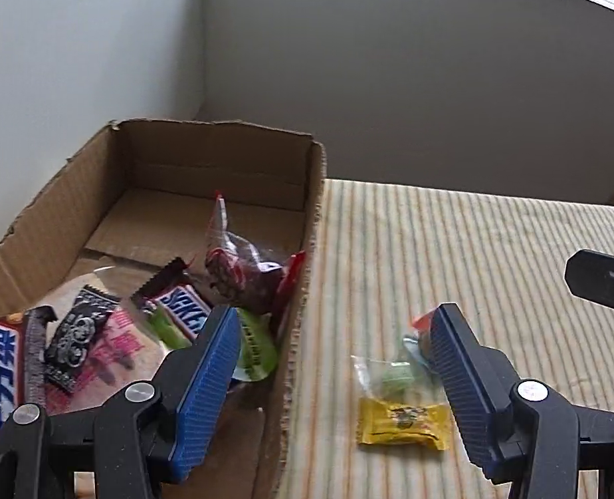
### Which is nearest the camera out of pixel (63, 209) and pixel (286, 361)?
Pixel (286, 361)

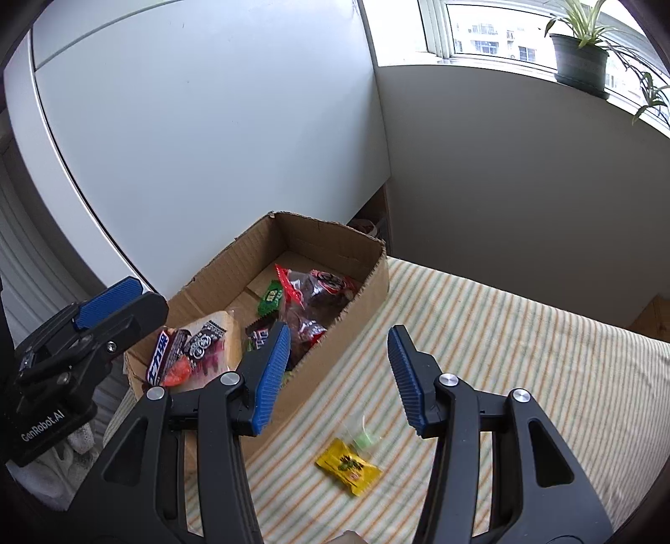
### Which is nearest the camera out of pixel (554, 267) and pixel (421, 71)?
Pixel (421, 71)

